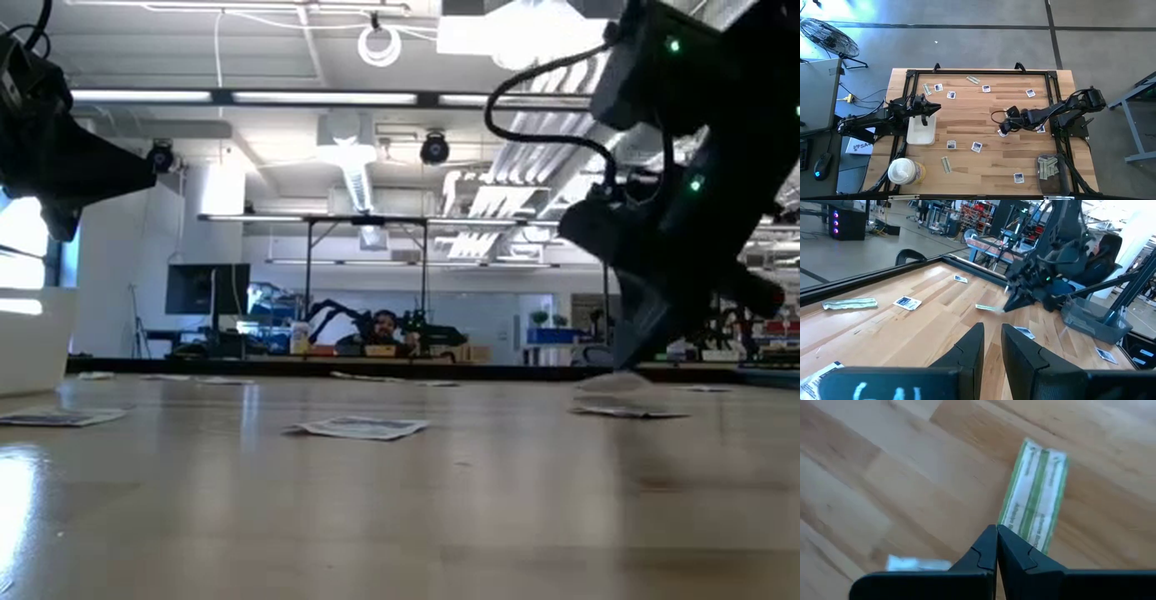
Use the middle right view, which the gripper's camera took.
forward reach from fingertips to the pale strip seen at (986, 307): 40cm
